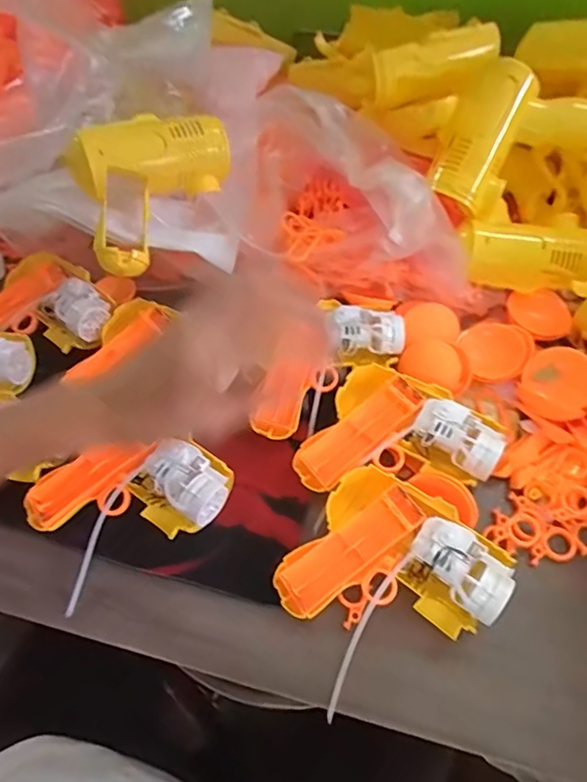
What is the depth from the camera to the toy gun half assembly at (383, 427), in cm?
40.2
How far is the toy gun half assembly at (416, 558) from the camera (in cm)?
35.5
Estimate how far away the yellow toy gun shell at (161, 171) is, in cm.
43.9
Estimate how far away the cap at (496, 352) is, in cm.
45.2
